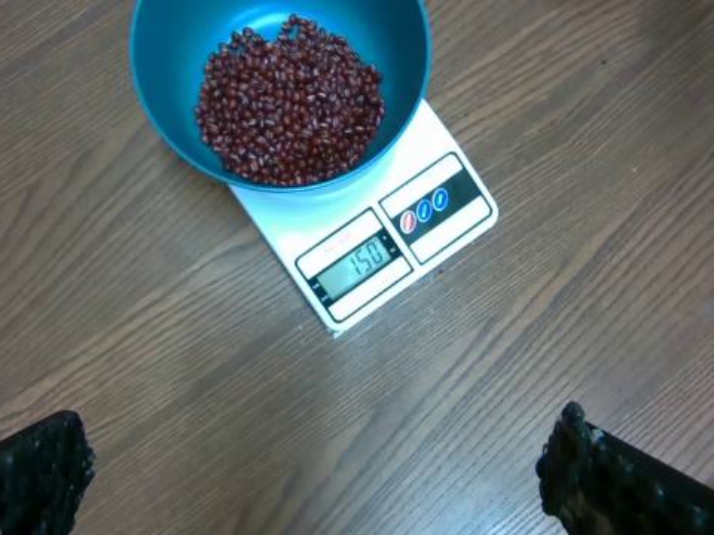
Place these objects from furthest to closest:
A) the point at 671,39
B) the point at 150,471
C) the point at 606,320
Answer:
the point at 671,39 > the point at 606,320 > the point at 150,471

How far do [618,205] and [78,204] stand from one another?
41.4cm

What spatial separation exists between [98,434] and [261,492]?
0.124m

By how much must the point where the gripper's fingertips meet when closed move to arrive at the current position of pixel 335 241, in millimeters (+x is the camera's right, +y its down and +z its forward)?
(-9, -52, 248)

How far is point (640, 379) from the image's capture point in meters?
0.378

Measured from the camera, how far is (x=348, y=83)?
12.56 inches

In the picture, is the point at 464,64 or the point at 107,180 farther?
the point at 464,64

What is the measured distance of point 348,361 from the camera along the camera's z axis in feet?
1.170

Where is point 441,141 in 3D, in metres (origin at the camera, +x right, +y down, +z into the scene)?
(0.060, -0.091, 0.356)

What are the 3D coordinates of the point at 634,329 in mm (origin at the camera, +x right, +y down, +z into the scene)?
(212, 47, 381)

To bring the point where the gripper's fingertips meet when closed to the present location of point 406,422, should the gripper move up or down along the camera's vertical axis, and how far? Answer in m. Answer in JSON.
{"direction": "down", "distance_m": 0.080}

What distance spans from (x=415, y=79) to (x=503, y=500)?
30.0 centimetres

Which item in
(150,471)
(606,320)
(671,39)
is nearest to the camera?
(150,471)

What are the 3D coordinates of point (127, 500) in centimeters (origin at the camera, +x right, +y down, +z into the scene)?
(-16.4, 16.6, 33.1)

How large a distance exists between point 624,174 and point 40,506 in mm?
425

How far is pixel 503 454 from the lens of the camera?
36.2 centimetres

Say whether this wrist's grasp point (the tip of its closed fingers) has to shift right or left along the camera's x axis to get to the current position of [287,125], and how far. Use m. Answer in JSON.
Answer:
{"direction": "left", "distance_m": 0.037}

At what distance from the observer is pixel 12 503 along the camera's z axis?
71mm

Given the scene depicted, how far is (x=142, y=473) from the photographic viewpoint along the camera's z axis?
0.334m

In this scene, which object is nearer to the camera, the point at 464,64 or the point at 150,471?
the point at 150,471

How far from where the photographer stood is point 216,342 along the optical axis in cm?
34.8

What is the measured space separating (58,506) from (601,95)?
1.440ft

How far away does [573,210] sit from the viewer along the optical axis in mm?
385

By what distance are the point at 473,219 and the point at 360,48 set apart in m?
0.145

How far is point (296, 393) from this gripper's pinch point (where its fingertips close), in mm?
265

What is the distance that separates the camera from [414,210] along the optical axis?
35.2 centimetres
